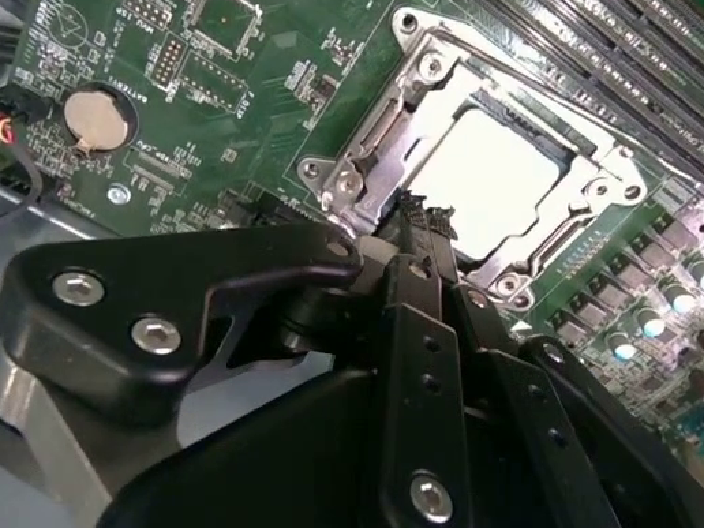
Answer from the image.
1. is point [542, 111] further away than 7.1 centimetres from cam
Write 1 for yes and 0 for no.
1
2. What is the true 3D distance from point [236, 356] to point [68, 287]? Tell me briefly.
Measured in 3D, the distance from point [236, 356] to point [68, 287] is 3.6 centimetres.
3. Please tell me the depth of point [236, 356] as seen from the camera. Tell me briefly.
The distance between the lens and point [236, 356] is 10.2 centimetres.
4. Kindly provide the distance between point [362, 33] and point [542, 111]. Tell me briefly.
The real-world distance between point [362, 33] and point [542, 111] is approximately 6.0 centimetres.
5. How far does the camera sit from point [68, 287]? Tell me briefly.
Looking through the camera, point [68, 287] is about 7.2 centimetres away.
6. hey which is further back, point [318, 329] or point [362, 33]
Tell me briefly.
Between point [318, 329] and point [362, 33], the one lying at greater depth is point [362, 33].
